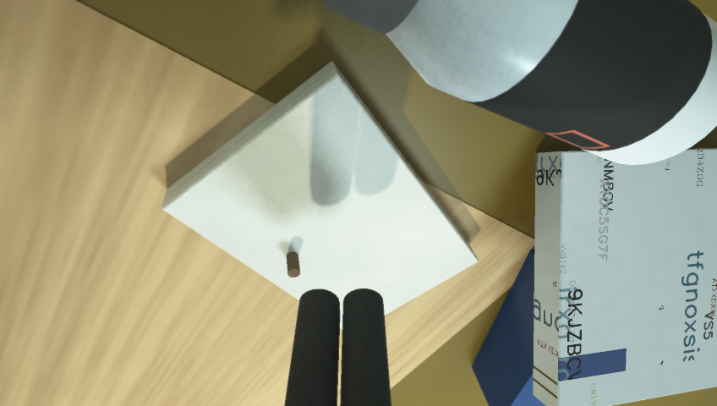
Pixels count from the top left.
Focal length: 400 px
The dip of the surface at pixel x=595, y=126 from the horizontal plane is 32 degrees.
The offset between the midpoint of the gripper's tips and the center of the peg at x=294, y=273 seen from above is 14 millimetres.
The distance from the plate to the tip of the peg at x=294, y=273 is 8 millimetres.
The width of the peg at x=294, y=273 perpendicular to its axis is 4 millimetres.
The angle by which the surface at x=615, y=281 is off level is 34 degrees.
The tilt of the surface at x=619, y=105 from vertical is 78 degrees.
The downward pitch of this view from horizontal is 50 degrees.
